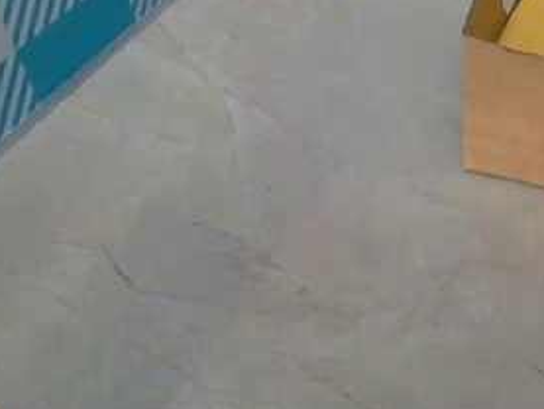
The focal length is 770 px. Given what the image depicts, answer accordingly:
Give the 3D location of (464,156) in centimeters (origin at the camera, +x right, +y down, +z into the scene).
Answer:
(6.8, -1.7, 26.6)

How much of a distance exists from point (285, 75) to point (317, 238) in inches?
3.83

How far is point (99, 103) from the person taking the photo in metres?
0.34

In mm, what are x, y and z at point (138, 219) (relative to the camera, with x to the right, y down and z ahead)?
(-46, 5, 282)

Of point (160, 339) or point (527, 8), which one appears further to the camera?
point (527, 8)

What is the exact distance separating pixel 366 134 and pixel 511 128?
0.07m

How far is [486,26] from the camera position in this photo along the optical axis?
0.26 meters

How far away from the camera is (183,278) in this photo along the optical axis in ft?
0.85

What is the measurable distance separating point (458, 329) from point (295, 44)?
17.0cm

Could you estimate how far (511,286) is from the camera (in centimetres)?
23.3

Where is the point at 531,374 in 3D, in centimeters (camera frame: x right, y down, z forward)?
(7.2, 4.7, 21.0)

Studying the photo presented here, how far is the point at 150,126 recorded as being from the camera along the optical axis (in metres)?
0.32

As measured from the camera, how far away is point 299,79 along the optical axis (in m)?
0.33

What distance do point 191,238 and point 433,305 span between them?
8.7 centimetres

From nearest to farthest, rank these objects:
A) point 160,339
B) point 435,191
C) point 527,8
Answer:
point 160,339, point 435,191, point 527,8

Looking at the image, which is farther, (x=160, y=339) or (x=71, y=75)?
(x=71, y=75)

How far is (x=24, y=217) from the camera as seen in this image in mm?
293

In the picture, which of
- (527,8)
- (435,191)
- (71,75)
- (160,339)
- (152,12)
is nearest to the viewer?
(160,339)

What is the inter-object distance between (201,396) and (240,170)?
0.310 ft

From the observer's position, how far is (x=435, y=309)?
23.1 centimetres

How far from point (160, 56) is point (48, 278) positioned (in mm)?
129

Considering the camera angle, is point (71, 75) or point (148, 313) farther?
point (71, 75)

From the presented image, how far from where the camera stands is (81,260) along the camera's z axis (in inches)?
10.72
